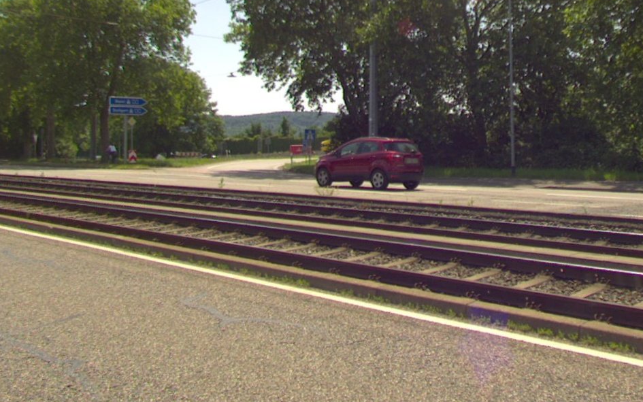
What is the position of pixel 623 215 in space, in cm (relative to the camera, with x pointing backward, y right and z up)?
(-1352, 624, -31)

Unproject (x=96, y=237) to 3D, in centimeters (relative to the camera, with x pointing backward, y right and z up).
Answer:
(-1232, -379, -57)

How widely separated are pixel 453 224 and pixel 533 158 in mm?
20575

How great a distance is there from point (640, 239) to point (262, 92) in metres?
42.4

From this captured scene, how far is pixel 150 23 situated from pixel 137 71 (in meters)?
3.63

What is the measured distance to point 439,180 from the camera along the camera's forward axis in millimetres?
20253

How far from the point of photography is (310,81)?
146ft

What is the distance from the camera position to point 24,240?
36.6ft

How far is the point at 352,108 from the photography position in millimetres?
40428

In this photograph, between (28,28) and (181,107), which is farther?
(181,107)

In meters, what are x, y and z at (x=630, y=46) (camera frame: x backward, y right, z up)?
(-24.62, 11.93, 5.73)

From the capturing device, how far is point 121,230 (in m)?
13.6

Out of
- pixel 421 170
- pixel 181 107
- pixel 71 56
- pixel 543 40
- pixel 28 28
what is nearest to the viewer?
pixel 421 170

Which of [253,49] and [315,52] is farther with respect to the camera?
[315,52]

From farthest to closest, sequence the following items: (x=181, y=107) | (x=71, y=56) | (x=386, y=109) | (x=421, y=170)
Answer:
(x=181, y=107) → (x=71, y=56) → (x=386, y=109) → (x=421, y=170)

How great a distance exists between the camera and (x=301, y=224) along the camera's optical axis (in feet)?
43.3

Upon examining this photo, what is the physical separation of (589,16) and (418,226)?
18.5m

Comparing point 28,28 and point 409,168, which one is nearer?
point 409,168

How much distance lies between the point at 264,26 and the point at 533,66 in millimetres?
19736

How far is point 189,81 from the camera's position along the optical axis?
61043 millimetres

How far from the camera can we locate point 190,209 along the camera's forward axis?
52.2 ft

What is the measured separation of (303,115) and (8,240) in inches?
1408

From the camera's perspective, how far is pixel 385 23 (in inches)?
1253
